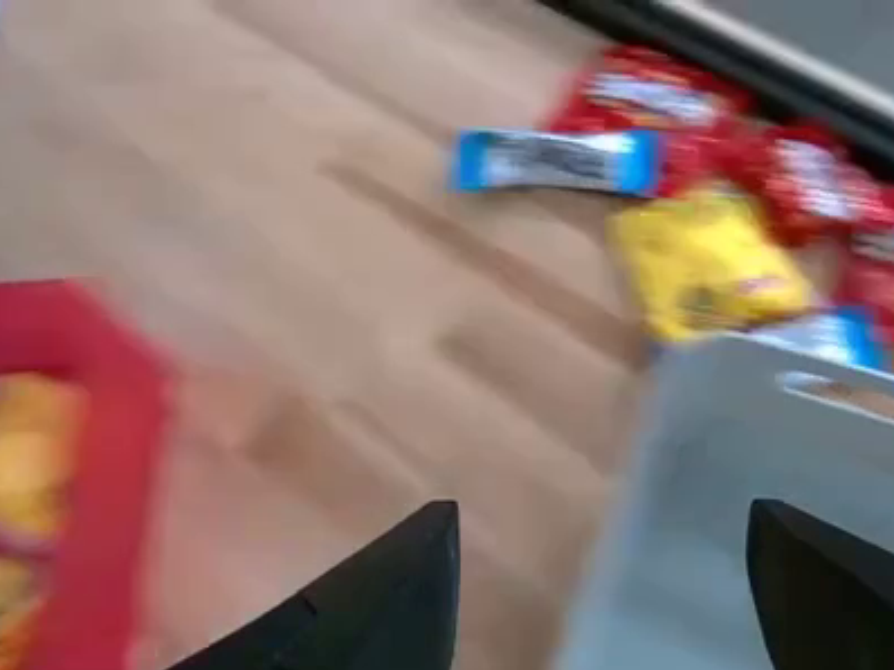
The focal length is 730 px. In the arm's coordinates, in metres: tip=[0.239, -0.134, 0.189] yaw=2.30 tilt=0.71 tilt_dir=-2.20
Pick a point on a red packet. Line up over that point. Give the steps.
Red packet: at (639, 91)
Where the gripper would land: (658, 605)
Offset right in the image ≈ 0.003 m
Offset up in the image ≈ 0.239 m
Image right, in the arm's axes = (cos(yaw), sin(yaw)) = (cos(2.30), sin(2.30)) = (-0.666, 0.746)
Image up, in the arm's axes = (-sin(yaw), cos(yaw)) = (-0.746, -0.666)
Move = offset right × image right + offset up × image up = 0.003 × (-0.666, 0.746) + 0.239 × (-0.746, -0.666) = (-0.180, -0.157) m
New position = tip + move = (0.239, -0.134) + (-0.180, -0.157) = (0.059, -0.291) m
Length of the move = √((-0.180)² + (-0.157)²) = 0.239 m
Lined up before the move (within 0.02 m)? 0.239 ≥ 0.02, so no
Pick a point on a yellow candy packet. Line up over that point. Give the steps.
Yellow candy packet: at (719, 279)
Where the gripper would land: (658, 605)
Offset right in the image ≈ 0.033 m
Offset up in the image ≈ 0.134 m
Image right, in the arm's axes = (cos(yaw), sin(yaw)) = (cos(2.30), sin(2.30)) = (-0.666, 0.746)
Image up, in the arm's axes = (-sin(yaw), cos(yaw)) = (-0.746, -0.666)
Move = offset right × image right + offset up × image up = 0.033 × (-0.666, 0.746) + 0.134 × (-0.746, -0.666) = (-0.122, -0.065) m
New position = tip + move = (0.239, -0.134) + (-0.122, -0.065) = (0.117, -0.199) m
Length of the move = √((-0.122)² + (-0.065)²) = 0.138 m
Lined up before the move (within 0.02 m)? 0.138 ≥ 0.02, so no
